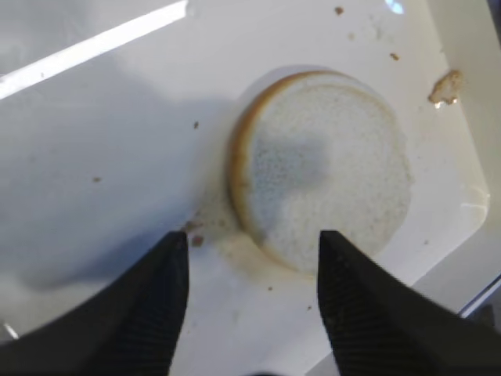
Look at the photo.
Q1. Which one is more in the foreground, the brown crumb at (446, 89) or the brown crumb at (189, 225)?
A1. The brown crumb at (189, 225) sits closer.

